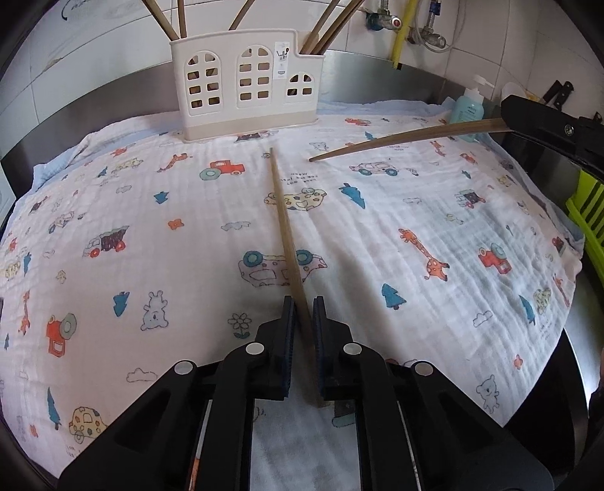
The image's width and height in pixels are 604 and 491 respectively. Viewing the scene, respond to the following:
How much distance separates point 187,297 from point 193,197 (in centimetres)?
9.7

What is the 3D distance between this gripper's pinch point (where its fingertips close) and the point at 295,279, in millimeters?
17

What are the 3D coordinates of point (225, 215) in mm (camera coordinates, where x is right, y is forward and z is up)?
(-61, 173, 22)

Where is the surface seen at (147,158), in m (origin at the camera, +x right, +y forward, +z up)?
(-0.200, 0.230, 0.109)

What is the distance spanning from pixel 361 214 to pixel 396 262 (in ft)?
0.163

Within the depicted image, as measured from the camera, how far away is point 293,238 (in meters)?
0.162

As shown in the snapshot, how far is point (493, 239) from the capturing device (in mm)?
180

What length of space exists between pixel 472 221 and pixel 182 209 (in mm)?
277

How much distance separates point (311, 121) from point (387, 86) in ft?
0.876

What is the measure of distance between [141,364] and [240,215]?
0.418ft

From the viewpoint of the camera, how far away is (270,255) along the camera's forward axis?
15.1cm

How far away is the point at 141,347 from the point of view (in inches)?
3.98

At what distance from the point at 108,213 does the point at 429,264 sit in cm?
28.7

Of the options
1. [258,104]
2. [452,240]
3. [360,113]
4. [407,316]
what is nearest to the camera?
[407,316]

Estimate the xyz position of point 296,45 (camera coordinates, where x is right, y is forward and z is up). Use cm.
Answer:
(-0.9, 20.2, 23.7)

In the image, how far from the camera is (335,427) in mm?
86

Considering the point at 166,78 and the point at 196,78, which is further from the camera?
the point at 166,78

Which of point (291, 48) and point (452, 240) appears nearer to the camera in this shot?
point (452, 240)

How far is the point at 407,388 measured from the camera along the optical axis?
0.202ft

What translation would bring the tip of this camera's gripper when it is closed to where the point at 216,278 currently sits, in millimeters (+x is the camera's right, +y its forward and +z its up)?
(-55, 7, 13)

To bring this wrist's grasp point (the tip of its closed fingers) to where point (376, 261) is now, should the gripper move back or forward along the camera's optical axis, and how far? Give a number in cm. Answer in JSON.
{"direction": "forward", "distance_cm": 2.4}

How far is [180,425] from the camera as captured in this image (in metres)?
0.043

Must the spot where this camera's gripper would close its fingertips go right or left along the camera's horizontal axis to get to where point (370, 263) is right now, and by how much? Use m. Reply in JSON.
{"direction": "right", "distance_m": 0.044}

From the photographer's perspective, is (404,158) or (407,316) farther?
(404,158)

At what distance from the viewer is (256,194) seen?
0.190m

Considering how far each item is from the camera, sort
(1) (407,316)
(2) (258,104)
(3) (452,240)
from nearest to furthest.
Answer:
(1) (407,316) < (3) (452,240) < (2) (258,104)

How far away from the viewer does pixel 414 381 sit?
0.060 metres
